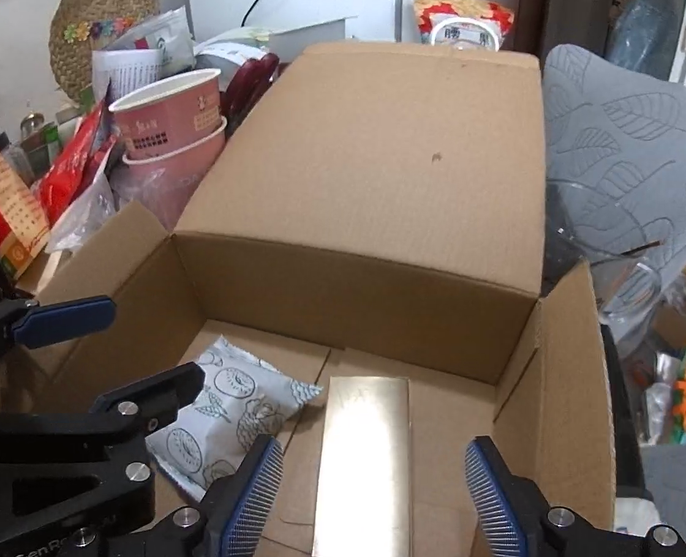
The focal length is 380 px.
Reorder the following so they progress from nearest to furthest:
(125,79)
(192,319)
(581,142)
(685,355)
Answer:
(192,319), (125,79), (581,142), (685,355)

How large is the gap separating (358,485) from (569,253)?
166 millimetres

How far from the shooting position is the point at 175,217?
0.247m

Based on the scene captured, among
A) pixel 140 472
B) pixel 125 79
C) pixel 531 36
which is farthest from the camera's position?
pixel 531 36

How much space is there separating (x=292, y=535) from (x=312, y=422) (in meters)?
0.071

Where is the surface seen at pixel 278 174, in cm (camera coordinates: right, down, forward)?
(-4.2, -7.0, 24.1)

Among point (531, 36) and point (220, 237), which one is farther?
point (531, 36)

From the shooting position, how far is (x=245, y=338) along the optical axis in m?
0.271

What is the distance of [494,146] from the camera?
0.222 metres

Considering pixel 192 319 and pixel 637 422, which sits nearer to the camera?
pixel 192 319

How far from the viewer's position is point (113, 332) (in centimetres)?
19.7

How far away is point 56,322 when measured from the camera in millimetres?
135

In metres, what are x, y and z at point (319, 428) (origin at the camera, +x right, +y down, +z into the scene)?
(-0.015, 0.089, 0.213)

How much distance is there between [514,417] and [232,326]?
0.209m

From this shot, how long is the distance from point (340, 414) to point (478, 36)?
62.8 cm

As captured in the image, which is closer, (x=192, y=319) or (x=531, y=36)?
(x=192, y=319)

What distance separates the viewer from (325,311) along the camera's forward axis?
236mm

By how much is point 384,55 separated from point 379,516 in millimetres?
349

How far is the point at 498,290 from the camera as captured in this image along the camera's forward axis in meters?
0.180

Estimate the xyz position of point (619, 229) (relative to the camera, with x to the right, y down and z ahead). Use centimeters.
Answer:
(18.5, -4.2, 20.6)

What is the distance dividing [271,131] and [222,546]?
26.5cm

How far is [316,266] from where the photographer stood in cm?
21.5

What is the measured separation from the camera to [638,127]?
343 mm
